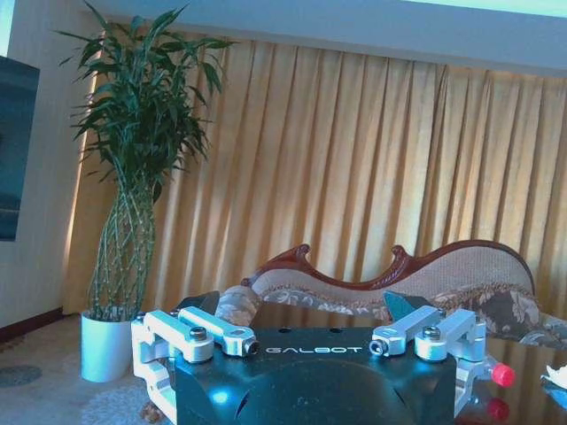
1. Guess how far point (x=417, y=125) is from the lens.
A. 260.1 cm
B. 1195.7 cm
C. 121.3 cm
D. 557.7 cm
A
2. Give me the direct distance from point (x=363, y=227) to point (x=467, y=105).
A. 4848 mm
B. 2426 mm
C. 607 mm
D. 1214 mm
D
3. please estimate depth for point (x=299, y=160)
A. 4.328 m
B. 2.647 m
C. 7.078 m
B
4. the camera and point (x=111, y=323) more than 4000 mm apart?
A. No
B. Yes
A
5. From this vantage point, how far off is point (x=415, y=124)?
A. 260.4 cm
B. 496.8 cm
A
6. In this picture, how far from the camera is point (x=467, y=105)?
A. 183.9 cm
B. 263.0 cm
B
